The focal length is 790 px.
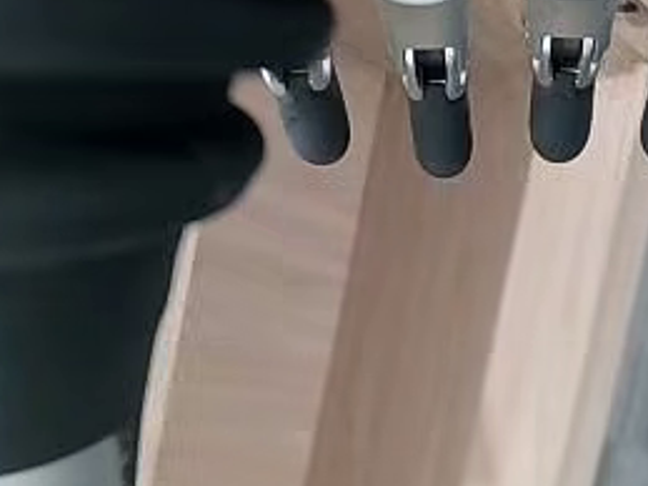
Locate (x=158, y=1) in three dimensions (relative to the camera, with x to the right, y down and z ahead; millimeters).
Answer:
(-11, -16, 56)

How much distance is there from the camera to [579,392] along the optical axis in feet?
2.205

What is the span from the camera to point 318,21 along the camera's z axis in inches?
2.85

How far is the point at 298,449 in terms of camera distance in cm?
89.0

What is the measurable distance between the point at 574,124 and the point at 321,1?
0.128 meters

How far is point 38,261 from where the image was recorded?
0.185ft

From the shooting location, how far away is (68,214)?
0.056 metres

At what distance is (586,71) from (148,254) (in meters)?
0.126

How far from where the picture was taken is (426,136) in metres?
0.176

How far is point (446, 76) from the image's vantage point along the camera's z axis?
15.8 centimetres

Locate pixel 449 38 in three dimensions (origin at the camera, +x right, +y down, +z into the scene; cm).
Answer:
(2.3, -3.7, 14.7)

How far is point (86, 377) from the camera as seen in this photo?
0.063m

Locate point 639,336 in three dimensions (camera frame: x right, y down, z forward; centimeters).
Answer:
(29.5, 8.7, 70.7)

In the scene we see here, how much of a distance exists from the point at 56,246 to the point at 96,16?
1.5 centimetres

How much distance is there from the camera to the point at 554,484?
663 mm

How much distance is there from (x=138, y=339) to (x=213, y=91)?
2.1 cm
